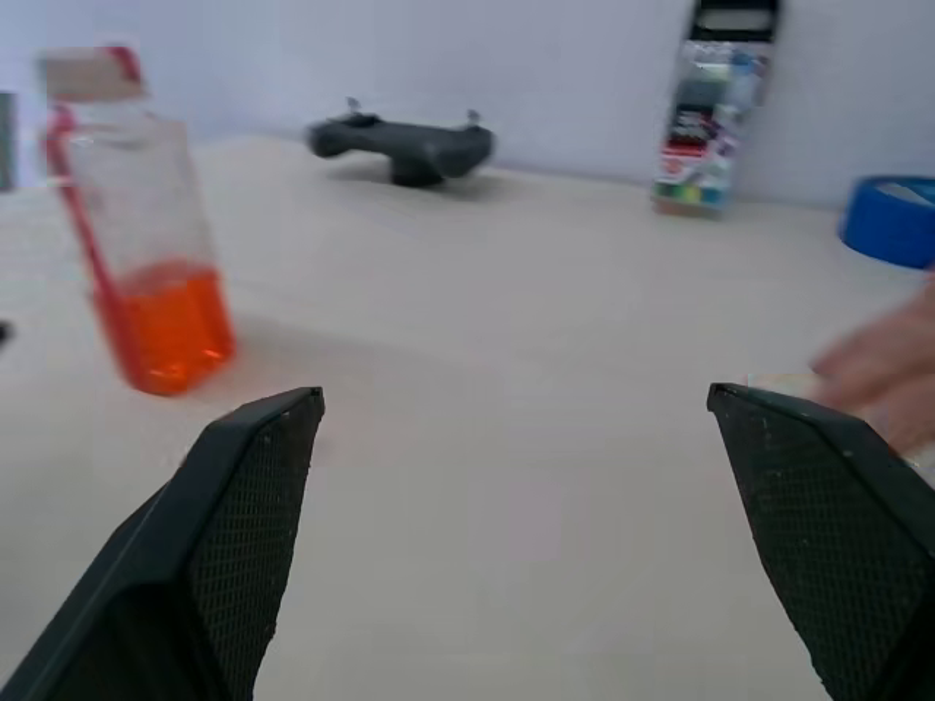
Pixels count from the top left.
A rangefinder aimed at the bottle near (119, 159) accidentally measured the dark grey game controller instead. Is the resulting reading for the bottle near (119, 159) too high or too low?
too high

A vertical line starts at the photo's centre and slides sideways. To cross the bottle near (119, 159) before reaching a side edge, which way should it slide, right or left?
left

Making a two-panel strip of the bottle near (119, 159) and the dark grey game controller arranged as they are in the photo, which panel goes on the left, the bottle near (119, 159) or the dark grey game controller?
the bottle

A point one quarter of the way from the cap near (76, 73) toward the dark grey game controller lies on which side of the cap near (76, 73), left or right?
right

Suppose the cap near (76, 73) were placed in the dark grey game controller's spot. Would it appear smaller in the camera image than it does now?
yes

